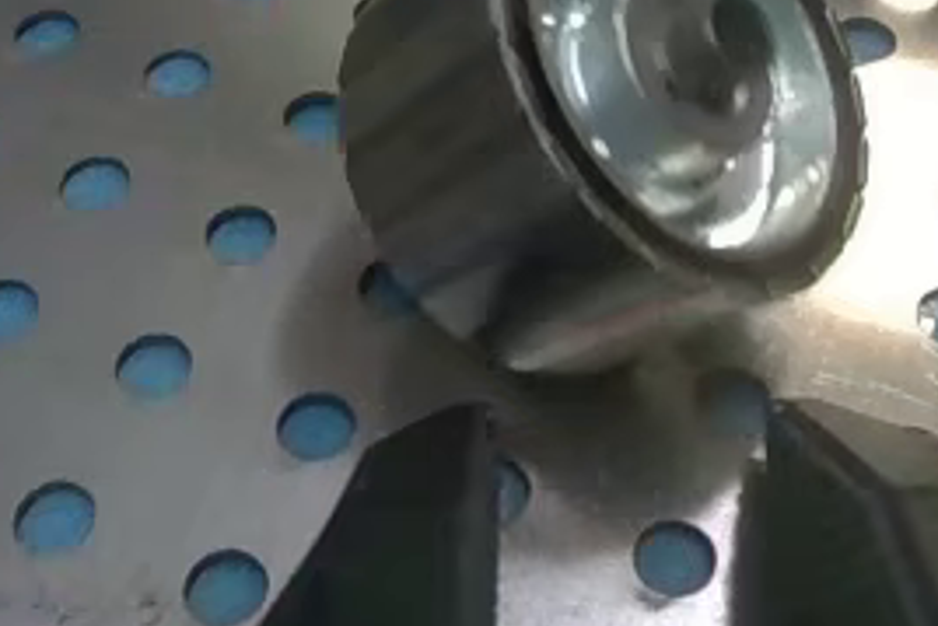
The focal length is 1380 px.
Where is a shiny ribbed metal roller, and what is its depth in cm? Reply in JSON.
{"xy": [600, 103], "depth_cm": 9.7}
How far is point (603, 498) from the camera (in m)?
0.110
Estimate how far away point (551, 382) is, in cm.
11.5
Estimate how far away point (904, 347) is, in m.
0.119
